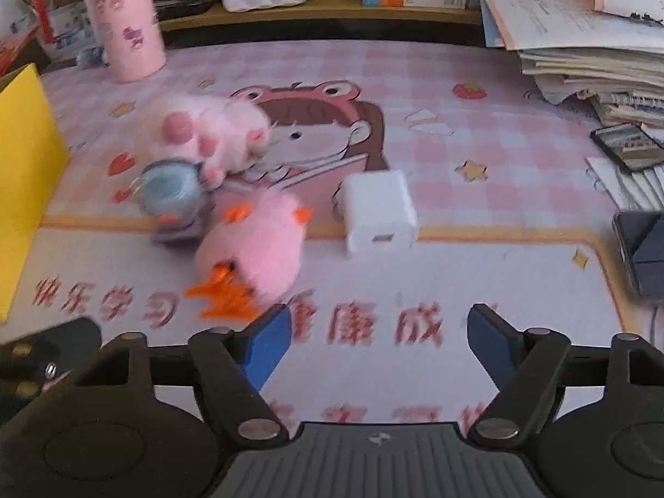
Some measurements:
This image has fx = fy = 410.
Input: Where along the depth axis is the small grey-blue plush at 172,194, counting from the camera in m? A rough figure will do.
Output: Roughly 0.22 m
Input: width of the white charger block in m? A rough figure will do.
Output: Roughly 0.04 m
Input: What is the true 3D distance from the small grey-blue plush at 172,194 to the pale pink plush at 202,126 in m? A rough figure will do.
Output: Roughly 0.06 m
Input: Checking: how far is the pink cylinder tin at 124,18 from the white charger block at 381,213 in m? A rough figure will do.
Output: Roughly 0.44 m
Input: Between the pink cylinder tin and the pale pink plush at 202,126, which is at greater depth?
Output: The pink cylinder tin
